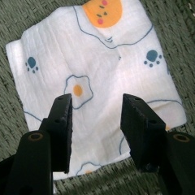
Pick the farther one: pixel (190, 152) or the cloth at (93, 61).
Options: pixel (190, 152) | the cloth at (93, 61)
the cloth at (93, 61)

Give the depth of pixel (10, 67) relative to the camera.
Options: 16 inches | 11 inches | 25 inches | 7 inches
7 inches

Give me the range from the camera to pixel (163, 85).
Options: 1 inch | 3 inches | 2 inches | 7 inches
7 inches

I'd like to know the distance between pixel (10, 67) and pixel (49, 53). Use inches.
2 inches

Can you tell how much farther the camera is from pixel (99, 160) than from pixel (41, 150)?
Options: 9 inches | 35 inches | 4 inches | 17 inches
4 inches

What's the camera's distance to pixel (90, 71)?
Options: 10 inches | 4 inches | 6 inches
6 inches

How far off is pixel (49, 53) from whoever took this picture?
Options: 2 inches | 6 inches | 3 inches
6 inches

